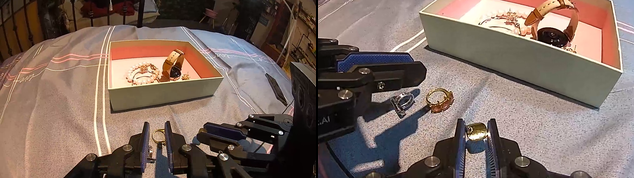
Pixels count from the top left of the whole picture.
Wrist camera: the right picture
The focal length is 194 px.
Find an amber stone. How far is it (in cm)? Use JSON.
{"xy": [439, 100], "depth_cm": 16.4}
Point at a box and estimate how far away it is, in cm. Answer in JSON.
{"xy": [519, 57], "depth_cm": 16.1}
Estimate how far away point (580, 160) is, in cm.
11.7
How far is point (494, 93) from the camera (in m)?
0.171
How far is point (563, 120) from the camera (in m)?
0.144
